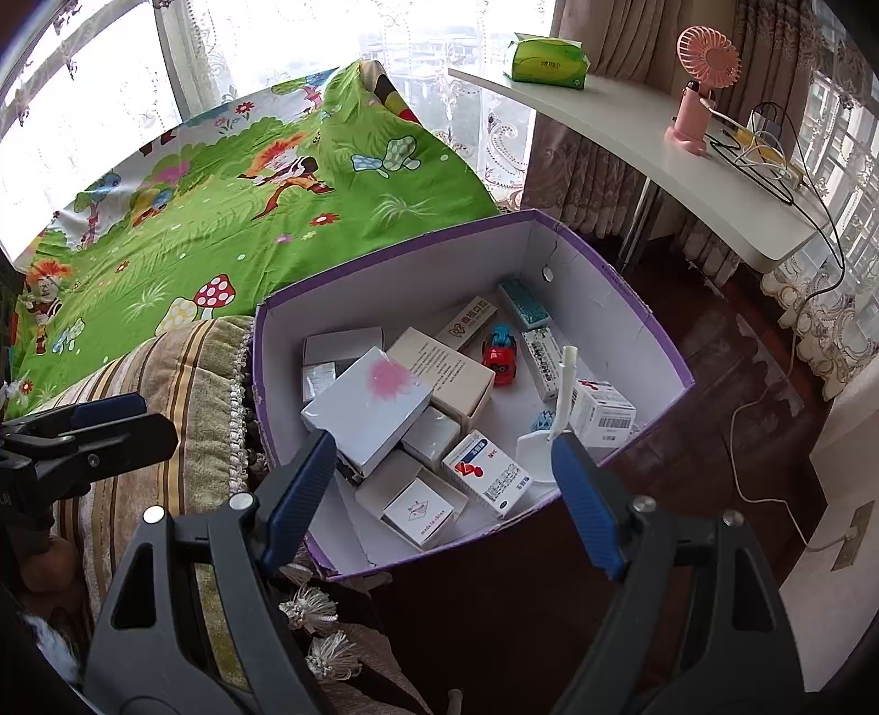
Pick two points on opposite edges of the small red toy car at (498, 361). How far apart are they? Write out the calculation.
True size ≈ 6.7 cm
Edge pixels: (498, 387), (500, 324)
Size in the image = √((500 - 498)² + (387 - 324)²) = 63 px
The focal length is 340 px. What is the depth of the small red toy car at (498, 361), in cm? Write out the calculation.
Distance = focal length · true size / size in the image = 340 · 6.7 / 63 = 36.2 cm
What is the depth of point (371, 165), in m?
0.387
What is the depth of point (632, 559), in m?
0.054
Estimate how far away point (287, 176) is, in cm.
44.2
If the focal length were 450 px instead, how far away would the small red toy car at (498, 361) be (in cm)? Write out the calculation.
Distance = focal length · true size / size in the image = 450 · 6.7 / 63 = 47.9 cm
